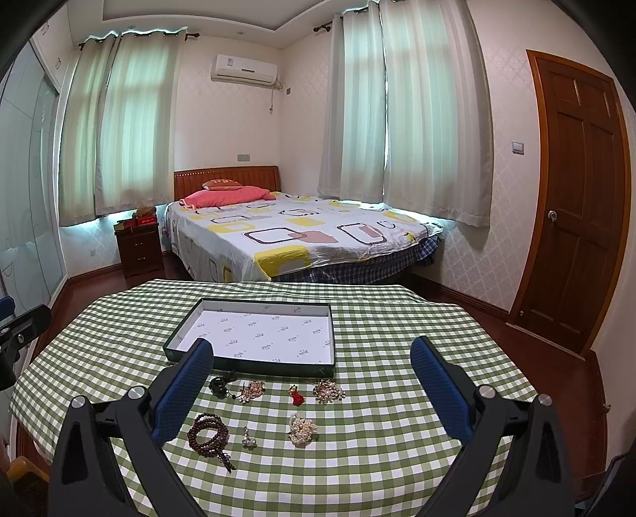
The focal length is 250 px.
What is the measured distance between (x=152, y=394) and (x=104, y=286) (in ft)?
8.244

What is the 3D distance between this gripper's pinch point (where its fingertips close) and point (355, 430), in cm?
26.6

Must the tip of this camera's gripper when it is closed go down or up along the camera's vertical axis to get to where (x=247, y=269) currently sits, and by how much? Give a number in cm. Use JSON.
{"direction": "up", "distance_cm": 4.8}

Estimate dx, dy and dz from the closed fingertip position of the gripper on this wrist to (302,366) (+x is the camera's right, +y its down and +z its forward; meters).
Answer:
(-0.013, 0.120, 0.262)

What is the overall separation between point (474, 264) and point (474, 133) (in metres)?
0.936

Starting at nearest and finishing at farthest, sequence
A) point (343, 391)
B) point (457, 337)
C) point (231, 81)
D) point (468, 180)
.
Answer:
point (343, 391) → point (457, 337) → point (468, 180) → point (231, 81)

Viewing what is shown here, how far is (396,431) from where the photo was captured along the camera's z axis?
0.952ft

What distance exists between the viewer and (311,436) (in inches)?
11.44

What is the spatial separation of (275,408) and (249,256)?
555 mm

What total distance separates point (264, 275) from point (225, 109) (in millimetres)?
2650

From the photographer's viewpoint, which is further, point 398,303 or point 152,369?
point 398,303

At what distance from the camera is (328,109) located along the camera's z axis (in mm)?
1999

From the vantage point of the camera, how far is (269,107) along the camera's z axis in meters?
2.658

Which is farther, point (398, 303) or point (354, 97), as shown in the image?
point (354, 97)

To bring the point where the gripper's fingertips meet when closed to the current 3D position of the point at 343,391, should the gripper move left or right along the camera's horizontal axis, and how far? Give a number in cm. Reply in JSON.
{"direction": "right", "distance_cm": 5.5}

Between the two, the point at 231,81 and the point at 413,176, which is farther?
the point at 231,81

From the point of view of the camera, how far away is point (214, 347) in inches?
18.23

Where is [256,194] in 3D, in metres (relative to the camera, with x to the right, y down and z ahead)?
(-0.554, -0.815, 2.398)

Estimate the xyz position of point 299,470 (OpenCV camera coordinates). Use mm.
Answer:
(-13, 254, 238)

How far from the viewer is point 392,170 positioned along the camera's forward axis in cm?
175.1

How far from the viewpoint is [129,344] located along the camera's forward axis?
43.3 cm

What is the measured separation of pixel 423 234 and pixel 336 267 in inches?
32.59

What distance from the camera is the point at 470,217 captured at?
4.481ft

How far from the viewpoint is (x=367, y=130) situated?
1781 mm

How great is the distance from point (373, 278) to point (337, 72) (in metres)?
2.086

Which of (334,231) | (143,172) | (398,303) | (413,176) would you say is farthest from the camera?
(143,172)

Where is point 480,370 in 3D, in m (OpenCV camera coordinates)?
(0.356, 0.201, 0.384)
